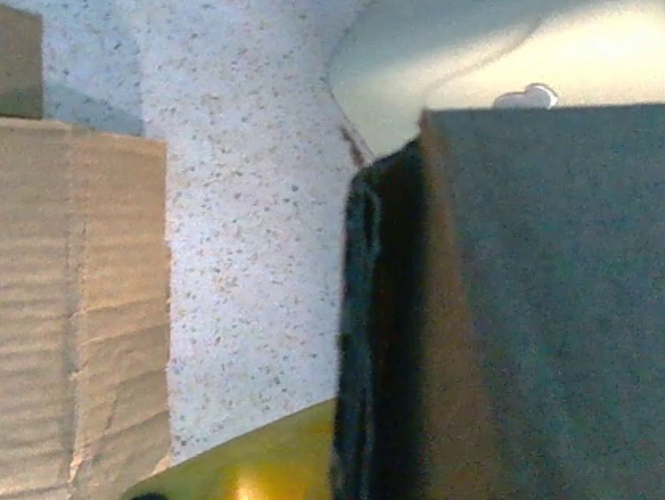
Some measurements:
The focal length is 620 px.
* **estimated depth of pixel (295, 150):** 35 centimetres
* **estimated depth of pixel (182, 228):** 30 centimetres
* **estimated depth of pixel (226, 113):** 32 centimetres
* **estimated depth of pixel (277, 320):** 34 centimetres
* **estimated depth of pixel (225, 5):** 32 centimetres
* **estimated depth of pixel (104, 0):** 28 centimetres
